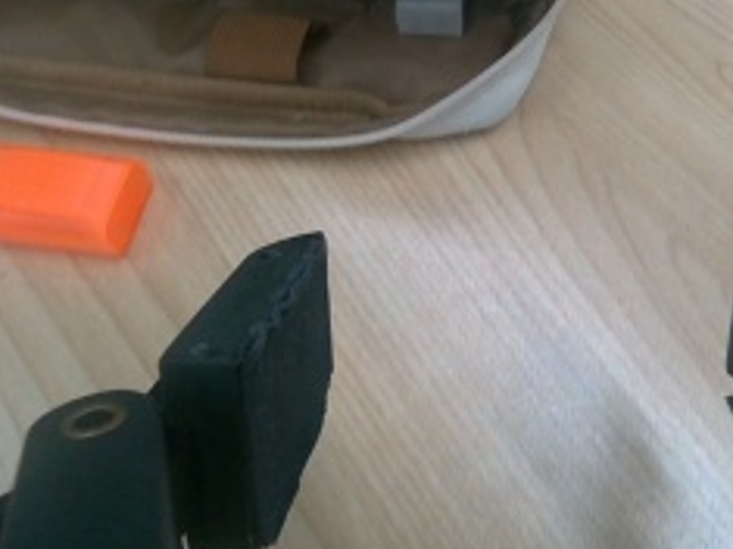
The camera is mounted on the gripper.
* **camera-to-spot at pixel (506, 188) distance:** 0.165 m
* **camera-to-spot at pixel (653, 456) distance:** 0.134 m
* **camera-to-spot at pixel (223, 229) distance:** 0.174 m
* **camera-to-spot at pixel (650, 76) distance:** 0.171 m
